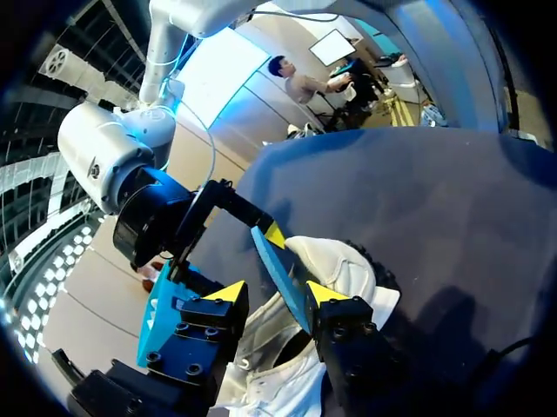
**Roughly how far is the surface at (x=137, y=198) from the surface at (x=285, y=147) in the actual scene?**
approx 25.8 inches

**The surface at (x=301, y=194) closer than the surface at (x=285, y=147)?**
Yes.

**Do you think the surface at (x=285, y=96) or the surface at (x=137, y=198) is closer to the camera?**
The surface at (x=137, y=198) sits closer.

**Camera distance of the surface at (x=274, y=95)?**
Maybe 66.1 inches.

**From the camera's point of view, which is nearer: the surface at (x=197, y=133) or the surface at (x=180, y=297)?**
Should be the surface at (x=180, y=297).

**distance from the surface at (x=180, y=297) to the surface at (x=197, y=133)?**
77.6 inches or so.

